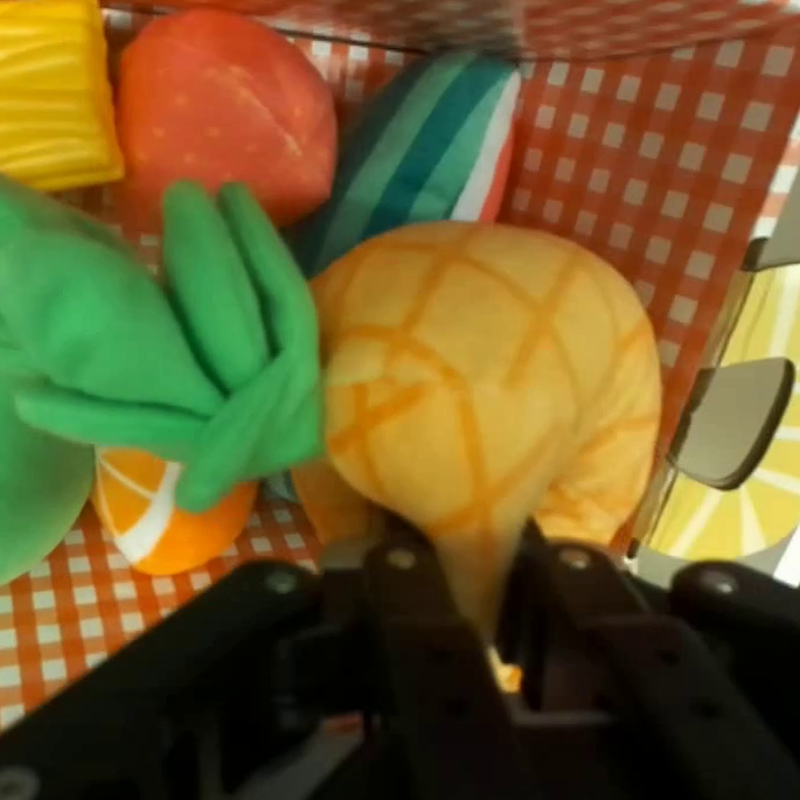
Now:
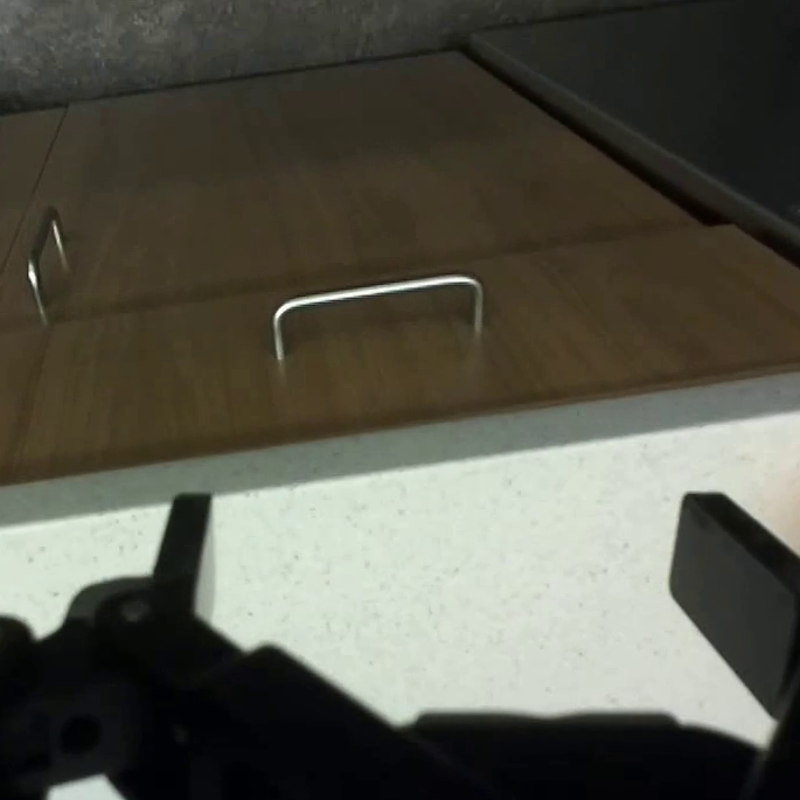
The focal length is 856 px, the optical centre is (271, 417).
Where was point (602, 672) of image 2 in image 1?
out of view
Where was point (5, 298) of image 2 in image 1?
out of view
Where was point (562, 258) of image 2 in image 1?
hidden
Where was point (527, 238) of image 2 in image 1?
hidden
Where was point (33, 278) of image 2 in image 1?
out of view
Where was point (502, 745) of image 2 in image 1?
on the gripper
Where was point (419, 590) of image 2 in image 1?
out of view
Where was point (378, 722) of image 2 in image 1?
on the gripper
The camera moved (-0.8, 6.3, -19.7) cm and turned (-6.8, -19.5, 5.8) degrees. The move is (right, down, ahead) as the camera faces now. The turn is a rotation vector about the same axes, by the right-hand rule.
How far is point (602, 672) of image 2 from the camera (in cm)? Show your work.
In image 1: out of view, so can't triangulate
Depth ≈ 42.1 cm
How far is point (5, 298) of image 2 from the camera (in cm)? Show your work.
In image 1: out of view, so can't triangulate
Depth ≈ 54.9 cm
